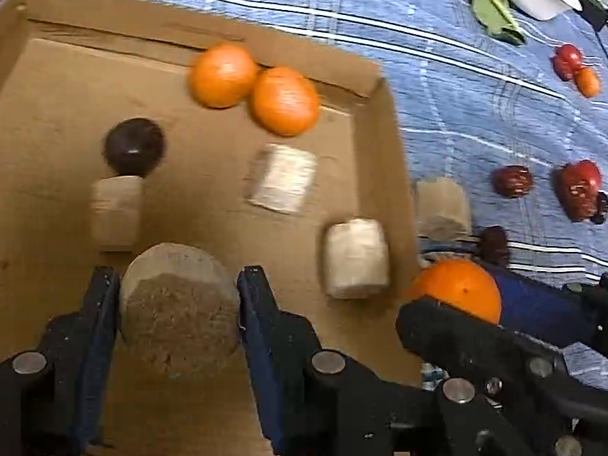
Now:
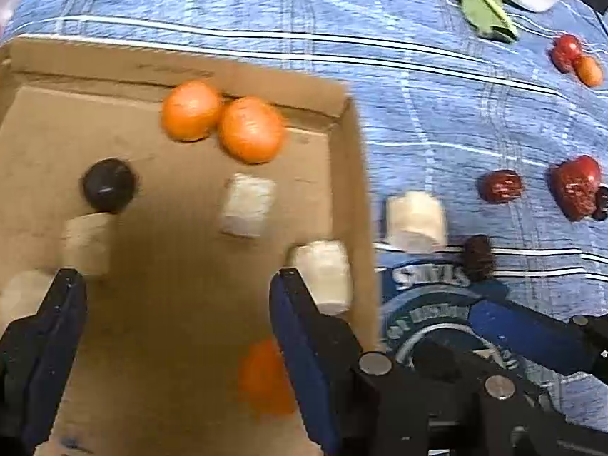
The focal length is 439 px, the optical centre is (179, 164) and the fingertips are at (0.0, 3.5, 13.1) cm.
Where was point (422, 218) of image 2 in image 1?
[451, 204]
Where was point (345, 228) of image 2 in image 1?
[375, 209]
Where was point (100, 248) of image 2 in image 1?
[128, 214]
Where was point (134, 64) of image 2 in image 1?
[161, 22]
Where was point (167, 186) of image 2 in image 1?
[195, 153]
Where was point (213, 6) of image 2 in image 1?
out of view
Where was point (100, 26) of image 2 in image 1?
out of view
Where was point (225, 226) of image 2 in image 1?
[261, 198]
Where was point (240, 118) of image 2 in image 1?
[274, 86]
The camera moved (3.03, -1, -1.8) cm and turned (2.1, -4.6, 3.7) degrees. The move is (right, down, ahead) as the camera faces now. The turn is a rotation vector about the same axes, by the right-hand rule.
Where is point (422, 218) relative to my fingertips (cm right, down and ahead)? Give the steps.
Same point in image 1: (451, 204)
Lens distortion: too large to triangulate
Estimated depth ~ 19.4 cm
Right of the camera ~ 12.1 cm
Down from the camera ~ 2.7 cm
Offset = (right, down, depth) - fingertips = (12.1, 2.7, 19.4) - (0.0, 3.5, 13.1) = (12.1, -0.8, 6.3) cm
Between the fingers? no
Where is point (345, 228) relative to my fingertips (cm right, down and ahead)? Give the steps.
Same point in image 1: (375, 209)
Lens distortion: too large to triangulate
Estimated depth ~ 20.3 cm
Right of the camera ~ 8.2 cm
Down from the camera ~ 3.1 cm
Offset = (right, down, depth) - fingertips = (8.2, 3.1, 20.3) - (0.0, 3.5, 13.1) = (8.2, -0.4, 7.2) cm
Between the fingers? no
